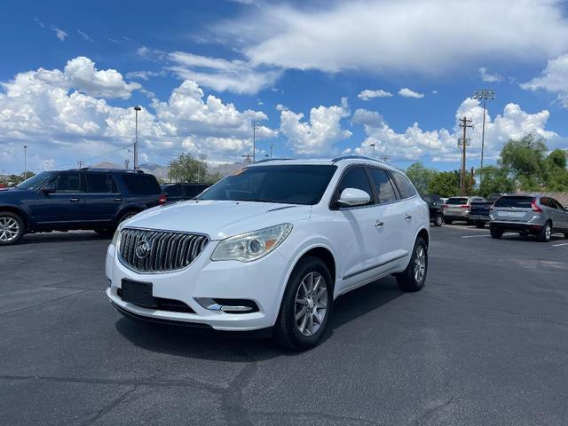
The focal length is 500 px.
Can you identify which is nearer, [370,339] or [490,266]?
[370,339]

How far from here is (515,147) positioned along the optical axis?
221 ft

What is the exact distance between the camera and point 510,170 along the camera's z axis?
221ft

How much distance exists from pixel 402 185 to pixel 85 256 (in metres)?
6.65

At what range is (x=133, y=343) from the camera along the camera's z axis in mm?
4578

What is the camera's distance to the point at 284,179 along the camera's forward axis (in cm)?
550

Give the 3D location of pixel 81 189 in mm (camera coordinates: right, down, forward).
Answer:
(-5148, -597, 12586)

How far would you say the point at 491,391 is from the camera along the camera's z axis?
12.1 feet

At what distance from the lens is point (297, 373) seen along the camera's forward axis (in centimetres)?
396

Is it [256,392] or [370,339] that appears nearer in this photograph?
[256,392]

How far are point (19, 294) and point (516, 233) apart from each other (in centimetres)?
2070

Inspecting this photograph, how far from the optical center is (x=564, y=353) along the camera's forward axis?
4.62 meters

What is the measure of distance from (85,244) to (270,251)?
939 cm

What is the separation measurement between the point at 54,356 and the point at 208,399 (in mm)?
1648

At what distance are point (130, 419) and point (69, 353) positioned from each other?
1.46 meters

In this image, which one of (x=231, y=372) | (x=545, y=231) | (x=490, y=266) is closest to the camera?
(x=231, y=372)

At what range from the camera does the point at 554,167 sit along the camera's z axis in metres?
72.8

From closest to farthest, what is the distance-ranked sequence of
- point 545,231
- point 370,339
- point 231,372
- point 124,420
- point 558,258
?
1. point 124,420
2. point 231,372
3. point 370,339
4. point 558,258
5. point 545,231

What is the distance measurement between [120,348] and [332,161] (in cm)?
298

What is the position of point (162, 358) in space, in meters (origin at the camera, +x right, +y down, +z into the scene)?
(-1.03, 1.23, 4.20)

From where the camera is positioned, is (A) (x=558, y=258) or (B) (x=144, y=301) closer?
(B) (x=144, y=301)

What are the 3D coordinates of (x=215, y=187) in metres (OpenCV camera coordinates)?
(-0.82, -0.30, 5.90)

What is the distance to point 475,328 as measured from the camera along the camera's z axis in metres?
5.35
